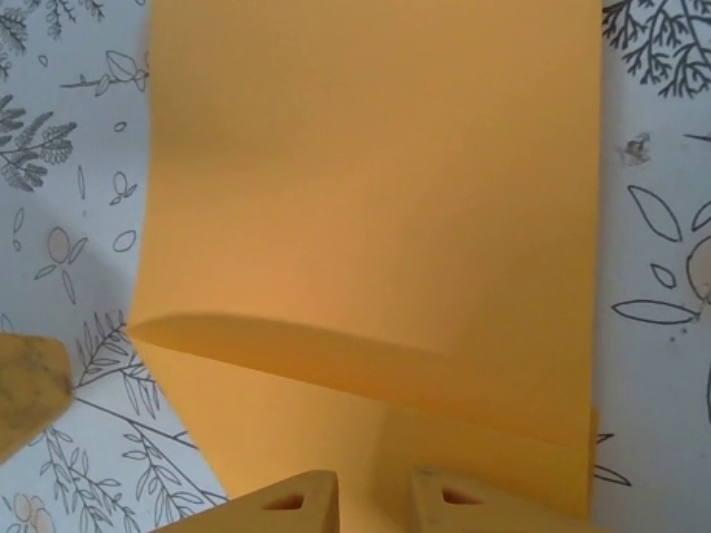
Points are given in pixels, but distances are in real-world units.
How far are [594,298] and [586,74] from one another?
0.04 metres

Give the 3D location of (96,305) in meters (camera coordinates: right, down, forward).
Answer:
(-0.065, 0.010, 0.154)

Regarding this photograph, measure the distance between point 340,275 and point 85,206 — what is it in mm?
78

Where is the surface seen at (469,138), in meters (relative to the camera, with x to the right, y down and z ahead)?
(0.019, -0.022, 0.103)

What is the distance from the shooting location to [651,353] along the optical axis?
0.09 meters

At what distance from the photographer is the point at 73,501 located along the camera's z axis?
16.0 cm

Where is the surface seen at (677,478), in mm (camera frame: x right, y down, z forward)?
(48, 31, 88)

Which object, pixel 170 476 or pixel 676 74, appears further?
pixel 170 476

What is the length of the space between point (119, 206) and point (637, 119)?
0.12 metres

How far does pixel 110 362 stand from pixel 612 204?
12.1cm

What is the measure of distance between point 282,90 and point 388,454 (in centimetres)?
7.3

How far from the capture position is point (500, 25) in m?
0.10

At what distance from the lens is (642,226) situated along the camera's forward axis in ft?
0.29

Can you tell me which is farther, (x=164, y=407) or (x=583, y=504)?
(x=164, y=407)

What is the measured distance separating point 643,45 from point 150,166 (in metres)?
0.10

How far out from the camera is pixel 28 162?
0.17 m

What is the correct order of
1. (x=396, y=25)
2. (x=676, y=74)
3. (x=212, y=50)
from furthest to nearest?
(x=212, y=50)
(x=396, y=25)
(x=676, y=74)

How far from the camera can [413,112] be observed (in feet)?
0.35

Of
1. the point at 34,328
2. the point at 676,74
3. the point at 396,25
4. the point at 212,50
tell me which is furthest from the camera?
the point at 34,328

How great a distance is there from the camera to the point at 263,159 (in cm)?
12.5

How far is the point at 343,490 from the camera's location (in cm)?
11.3

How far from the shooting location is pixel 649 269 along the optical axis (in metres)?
0.09
